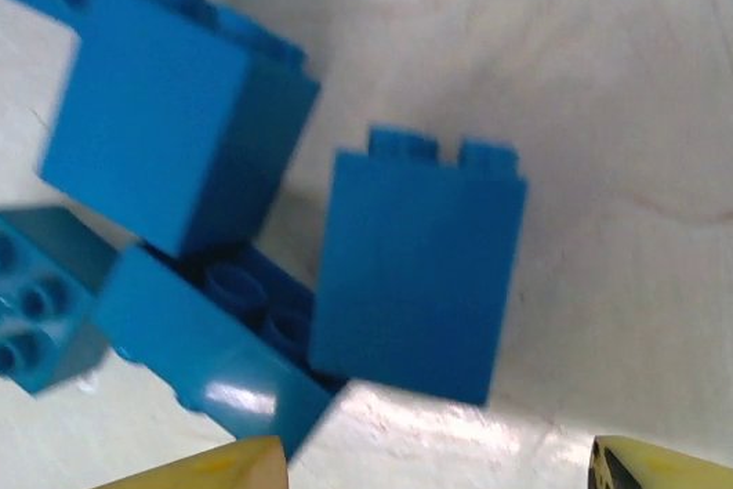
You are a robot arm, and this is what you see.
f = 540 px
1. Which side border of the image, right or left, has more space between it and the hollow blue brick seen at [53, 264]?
right
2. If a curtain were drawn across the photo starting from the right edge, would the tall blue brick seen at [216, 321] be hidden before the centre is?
no
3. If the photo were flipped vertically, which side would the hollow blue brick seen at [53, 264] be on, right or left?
left
